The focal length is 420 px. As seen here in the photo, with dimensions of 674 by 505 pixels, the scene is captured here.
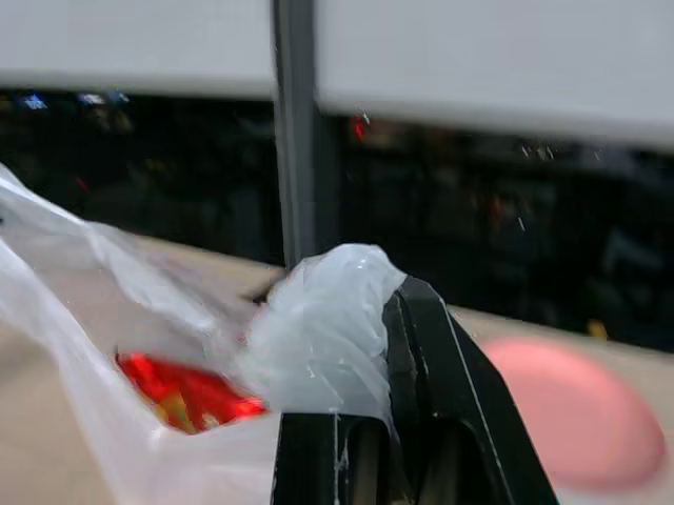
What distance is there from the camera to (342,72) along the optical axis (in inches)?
29.55

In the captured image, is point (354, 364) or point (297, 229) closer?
point (354, 364)

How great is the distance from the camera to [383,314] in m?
0.076

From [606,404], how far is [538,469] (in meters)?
0.478

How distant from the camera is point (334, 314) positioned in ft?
0.249

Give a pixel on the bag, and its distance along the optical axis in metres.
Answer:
(321,337), 0.072 metres

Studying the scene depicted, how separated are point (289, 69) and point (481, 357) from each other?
74.9cm

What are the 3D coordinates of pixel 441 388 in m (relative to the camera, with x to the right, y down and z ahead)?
(0.016, 0.020, 0.060)

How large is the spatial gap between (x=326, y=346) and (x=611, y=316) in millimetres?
1024

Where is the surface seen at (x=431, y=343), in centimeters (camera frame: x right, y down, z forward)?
(1.6, 1.5, 6.7)

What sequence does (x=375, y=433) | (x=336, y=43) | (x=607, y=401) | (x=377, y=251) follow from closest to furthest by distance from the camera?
(x=375, y=433) → (x=377, y=251) → (x=607, y=401) → (x=336, y=43)

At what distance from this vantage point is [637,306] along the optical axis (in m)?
0.869

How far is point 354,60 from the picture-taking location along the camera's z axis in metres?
0.733

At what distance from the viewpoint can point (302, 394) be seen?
0.064 metres

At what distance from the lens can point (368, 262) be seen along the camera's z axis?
0.082m

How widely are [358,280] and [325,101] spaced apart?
2.513ft

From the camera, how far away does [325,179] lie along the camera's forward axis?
2.896ft

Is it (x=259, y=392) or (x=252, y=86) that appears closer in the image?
(x=259, y=392)
